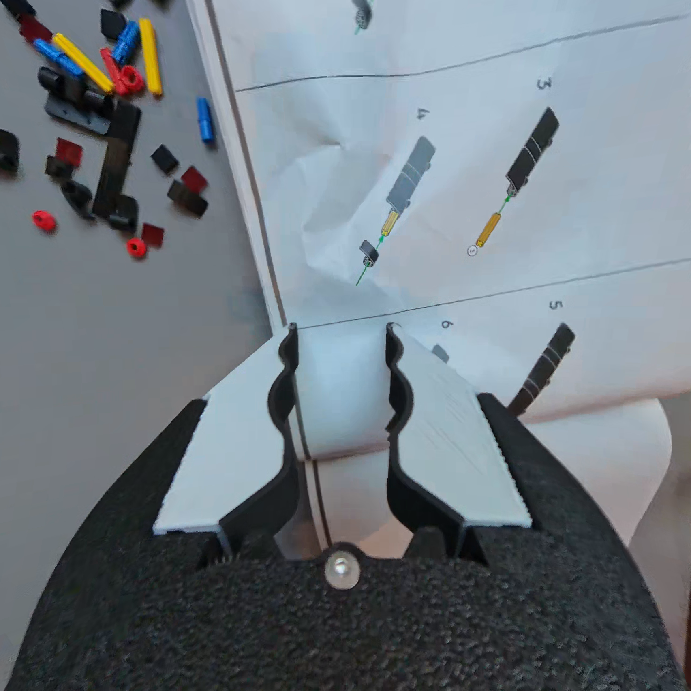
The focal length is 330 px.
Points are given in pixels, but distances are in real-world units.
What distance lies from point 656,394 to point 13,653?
0.421 meters

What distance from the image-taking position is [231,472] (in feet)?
0.230

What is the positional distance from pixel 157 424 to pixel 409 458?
156 millimetres

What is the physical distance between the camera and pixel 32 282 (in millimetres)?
154

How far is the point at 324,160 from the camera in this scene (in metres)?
0.139

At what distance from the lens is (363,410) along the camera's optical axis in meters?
0.161

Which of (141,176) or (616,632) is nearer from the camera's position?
(616,632)

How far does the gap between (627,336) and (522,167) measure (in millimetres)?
99

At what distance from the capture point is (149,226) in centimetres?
14.9

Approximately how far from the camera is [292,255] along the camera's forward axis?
146 millimetres

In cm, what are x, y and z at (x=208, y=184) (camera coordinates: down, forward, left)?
(-7.2, 15.0, 6.2)

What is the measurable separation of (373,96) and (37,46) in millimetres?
130

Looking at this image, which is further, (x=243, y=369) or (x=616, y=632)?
(x=243, y=369)

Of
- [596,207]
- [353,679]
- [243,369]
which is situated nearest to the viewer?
[353,679]

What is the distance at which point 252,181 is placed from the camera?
0.460ft

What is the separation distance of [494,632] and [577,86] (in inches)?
7.64

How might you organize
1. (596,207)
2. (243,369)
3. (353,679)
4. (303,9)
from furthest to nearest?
(596,207) → (303,9) → (243,369) → (353,679)

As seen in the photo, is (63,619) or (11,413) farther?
(11,413)

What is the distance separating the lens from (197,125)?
144mm

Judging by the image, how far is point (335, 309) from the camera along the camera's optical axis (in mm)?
154

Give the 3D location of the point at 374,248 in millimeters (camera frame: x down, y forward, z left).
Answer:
(-43, 150, -13)

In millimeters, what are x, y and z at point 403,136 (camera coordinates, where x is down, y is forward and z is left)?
(-86, 140, -24)

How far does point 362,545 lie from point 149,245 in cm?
19.1
